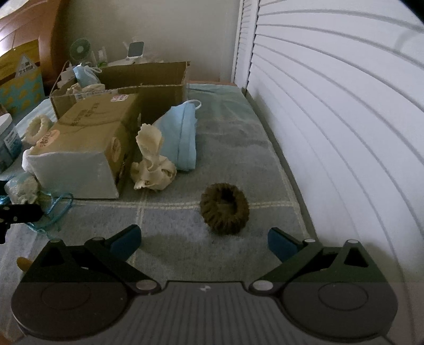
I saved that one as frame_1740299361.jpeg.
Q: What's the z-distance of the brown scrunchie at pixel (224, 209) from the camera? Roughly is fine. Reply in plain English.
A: In this image, the depth of the brown scrunchie at pixel (224, 209) is roughly 16 centimetres.
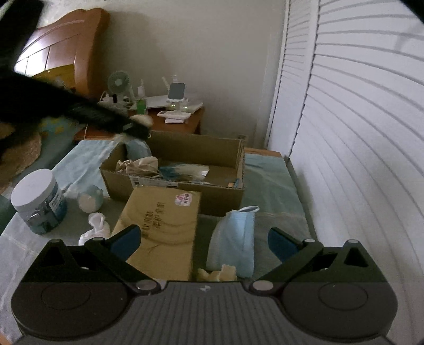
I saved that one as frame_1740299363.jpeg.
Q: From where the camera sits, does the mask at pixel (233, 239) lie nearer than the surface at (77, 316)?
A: No
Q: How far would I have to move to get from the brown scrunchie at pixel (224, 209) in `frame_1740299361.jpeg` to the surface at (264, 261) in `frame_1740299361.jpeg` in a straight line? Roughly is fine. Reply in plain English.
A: From the brown scrunchie at pixel (224, 209) in `frame_1740299361.jpeg` to the surface at (264, 261) in `frame_1740299361.jpeg` it is 5 centimetres.
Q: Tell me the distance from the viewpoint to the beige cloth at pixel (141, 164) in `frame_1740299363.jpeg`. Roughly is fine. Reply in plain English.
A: The depth of the beige cloth at pixel (141, 164) in `frame_1740299363.jpeg` is 30 centimetres.
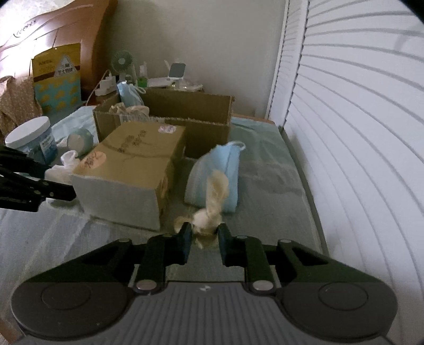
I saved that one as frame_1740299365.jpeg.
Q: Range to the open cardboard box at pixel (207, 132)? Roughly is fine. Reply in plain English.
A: The open cardboard box at pixel (207, 132) sits 26 centimetres from the camera.
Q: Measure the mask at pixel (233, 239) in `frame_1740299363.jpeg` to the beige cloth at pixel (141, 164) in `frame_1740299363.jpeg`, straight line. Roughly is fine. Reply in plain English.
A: The distance from the mask at pixel (233, 239) in `frame_1740299363.jpeg` to the beige cloth at pixel (141, 164) in `frame_1740299363.jpeg` is 18 centimetres.
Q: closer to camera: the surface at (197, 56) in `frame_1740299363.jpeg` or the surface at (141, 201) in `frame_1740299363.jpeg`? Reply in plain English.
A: The surface at (197, 56) in `frame_1740299363.jpeg` and the surface at (141, 201) in `frame_1740299363.jpeg` differ in depth, and the closer of them is the surface at (141, 201) in `frame_1740299363.jpeg`.
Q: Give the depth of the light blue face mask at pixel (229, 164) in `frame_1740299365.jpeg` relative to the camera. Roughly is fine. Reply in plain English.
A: The camera sees the light blue face mask at pixel (229, 164) in `frame_1740299365.jpeg` at a depth of 23 centimetres.
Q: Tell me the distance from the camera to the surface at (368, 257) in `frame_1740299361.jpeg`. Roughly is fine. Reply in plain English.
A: Looking through the camera, the surface at (368, 257) in `frame_1740299361.jpeg` is about 6 centimetres away.
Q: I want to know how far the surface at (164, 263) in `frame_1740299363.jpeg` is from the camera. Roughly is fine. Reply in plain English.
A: The surface at (164, 263) in `frame_1740299363.jpeg` has a depth from the camera of 18 centimetres.
